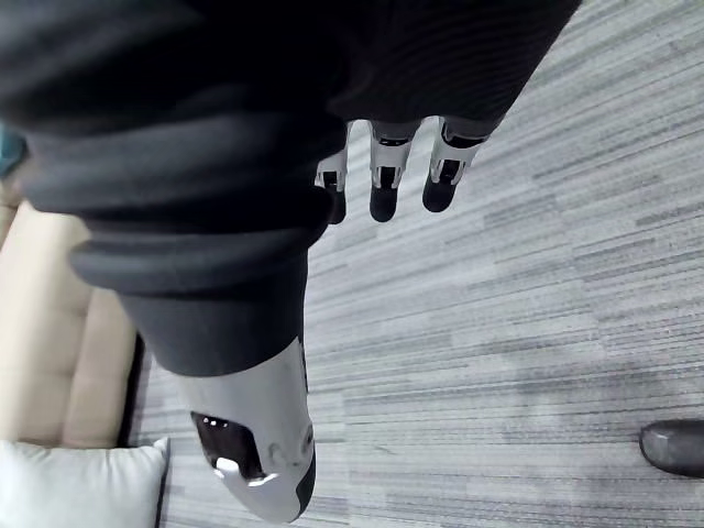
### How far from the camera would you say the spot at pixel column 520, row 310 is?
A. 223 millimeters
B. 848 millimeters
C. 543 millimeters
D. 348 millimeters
C

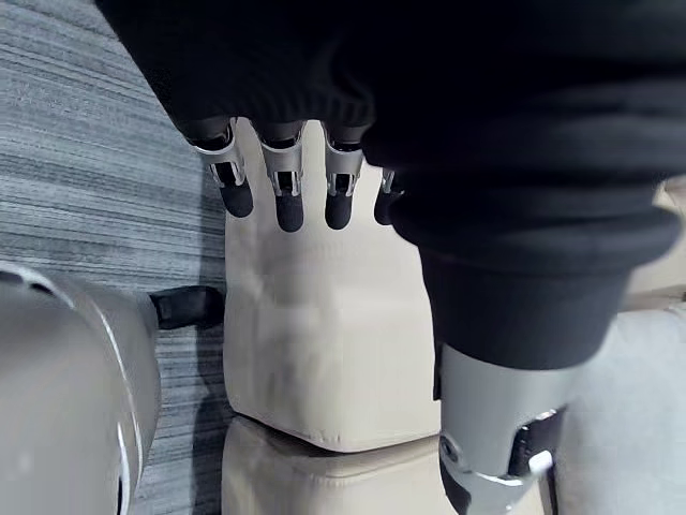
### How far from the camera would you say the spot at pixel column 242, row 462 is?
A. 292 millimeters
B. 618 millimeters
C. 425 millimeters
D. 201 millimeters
C

